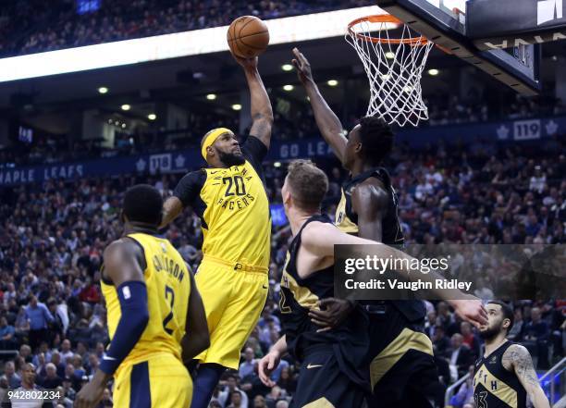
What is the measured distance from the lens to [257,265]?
21.6 feet

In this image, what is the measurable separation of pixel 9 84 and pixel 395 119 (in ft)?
78.7

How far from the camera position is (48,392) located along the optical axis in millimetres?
12789

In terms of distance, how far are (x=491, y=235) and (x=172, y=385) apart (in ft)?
44.8

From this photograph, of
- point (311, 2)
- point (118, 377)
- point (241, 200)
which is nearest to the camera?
point (118, 377)

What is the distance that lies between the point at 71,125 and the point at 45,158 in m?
3.52

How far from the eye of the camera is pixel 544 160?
21.2 m

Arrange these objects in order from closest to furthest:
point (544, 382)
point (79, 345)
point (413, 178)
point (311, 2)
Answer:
point (544, 382) → point (79, 345) → point (413, 178) → point (311, 2)

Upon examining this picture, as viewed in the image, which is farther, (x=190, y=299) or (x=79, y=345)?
(x=79, y=345)

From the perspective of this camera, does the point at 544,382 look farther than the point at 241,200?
Yes

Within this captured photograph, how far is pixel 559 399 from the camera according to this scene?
11273mm

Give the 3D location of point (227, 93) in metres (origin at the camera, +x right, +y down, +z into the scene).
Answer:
(-1.83, -3.60, 31.05)

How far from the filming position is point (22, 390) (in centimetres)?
1250

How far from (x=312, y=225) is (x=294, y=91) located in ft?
82.5

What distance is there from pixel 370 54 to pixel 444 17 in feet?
11.4

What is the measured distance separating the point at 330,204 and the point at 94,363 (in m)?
8.39

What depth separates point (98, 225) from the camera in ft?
80.4

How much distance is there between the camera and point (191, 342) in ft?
16.3

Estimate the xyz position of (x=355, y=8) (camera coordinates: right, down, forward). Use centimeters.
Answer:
(183, -491, 2389)

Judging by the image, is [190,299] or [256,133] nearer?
[190,299]

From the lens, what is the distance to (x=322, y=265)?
507cm

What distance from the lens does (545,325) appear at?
41.3 ft

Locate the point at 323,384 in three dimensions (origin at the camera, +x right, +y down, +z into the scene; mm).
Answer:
(210, 940, 4945)
